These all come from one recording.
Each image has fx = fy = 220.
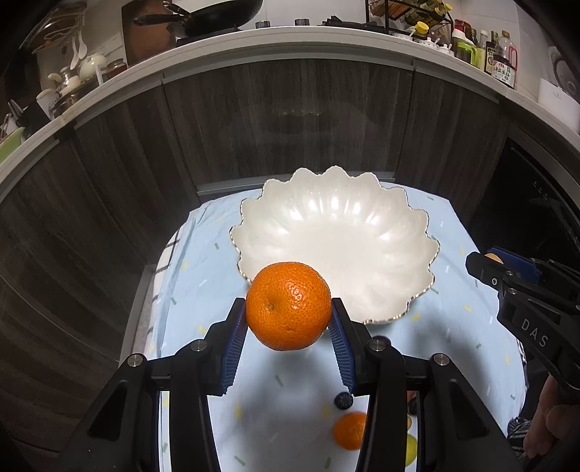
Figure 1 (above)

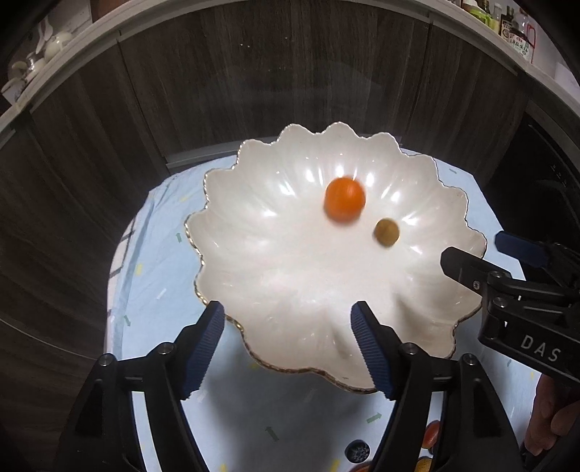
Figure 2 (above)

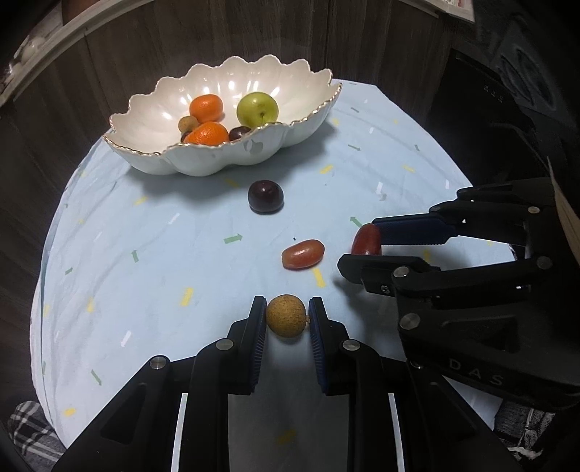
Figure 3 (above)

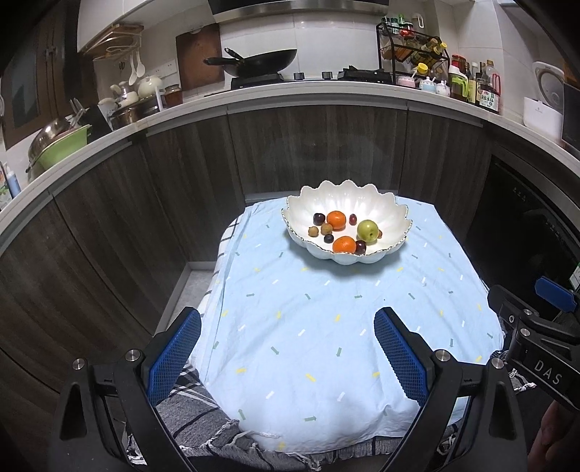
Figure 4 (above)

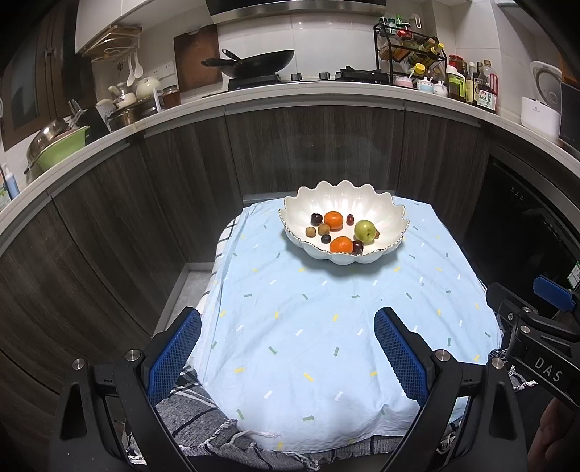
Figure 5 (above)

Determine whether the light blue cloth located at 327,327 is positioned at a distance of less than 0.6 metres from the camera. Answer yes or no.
Yes.
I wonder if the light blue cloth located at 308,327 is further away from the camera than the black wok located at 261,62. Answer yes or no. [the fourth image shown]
No.
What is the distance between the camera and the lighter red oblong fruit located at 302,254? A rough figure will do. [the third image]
Measured from the camera, the lighter red oblong fruit located at 302,254 is 0.15 metres away.
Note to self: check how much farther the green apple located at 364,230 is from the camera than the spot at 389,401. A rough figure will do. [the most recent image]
The extra depth of the green apple located at 364,230 over the spot at 389,401 is 0.22 metres.
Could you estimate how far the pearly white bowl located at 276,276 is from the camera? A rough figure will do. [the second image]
The pearly white bowl located at 276,276 appears at a camera distance of 0.21 metres.
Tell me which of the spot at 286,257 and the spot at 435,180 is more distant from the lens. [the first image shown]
Depth comparison of the spot at 286,257 and the spot at 435,180: the farther is the spot at 435,180.
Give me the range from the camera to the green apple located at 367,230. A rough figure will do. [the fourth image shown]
The green apple located at 367,230 appears at a camera distance of 0.44 metres.
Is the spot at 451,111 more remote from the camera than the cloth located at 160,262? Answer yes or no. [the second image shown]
Yes.
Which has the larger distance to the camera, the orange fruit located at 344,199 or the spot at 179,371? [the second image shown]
For the orange fruit located at 344,199 versus the spot at 179,371, the deeper object is the orange fruit located at 344,199.
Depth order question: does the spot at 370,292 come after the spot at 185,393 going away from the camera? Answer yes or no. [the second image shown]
Yes.
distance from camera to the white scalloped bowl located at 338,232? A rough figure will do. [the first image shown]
The white scalloped bowl located at 338,232 lies at roughly 0.36 metres from the camera.
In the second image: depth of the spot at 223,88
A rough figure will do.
The spot at 223,88 appears at a camera distance of 0.33 metres.
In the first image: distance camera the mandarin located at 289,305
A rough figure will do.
In camera coordinates, the mandarin located at 289,305 has a depth of 0.10 metres.
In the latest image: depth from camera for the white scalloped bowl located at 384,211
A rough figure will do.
The distance from the camera to the white scalloped bowl located at 384,211 is 0.50 metres.
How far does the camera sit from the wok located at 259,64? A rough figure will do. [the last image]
The depth of the wok located at 259,64 is 0.64 metres.
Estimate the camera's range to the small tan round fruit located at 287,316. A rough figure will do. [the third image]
The distance from the camera to the small tan round fruit located at 287,316 comes out to 0.11 metres.
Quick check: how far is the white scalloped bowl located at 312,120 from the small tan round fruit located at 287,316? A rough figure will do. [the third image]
From the white scalloped bowl located at 312,120 to the small tan round fruit located at 287,316 it is 0.16 metres.
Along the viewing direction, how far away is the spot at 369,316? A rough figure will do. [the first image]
The estimated depth of the spot at 369,316 from the camera is 0.25 metres.
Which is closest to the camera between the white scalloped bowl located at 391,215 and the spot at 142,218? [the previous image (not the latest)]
Between the white scalloped bowl located at 391,215 and the spot at 142,218, the one more in the foreground is the white scalloped bowl located at 391,215.
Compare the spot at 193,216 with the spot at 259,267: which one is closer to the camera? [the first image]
The nearer to the camera, of the spot at 193,216 and the spot at 259,267, is the spot at 259,267.
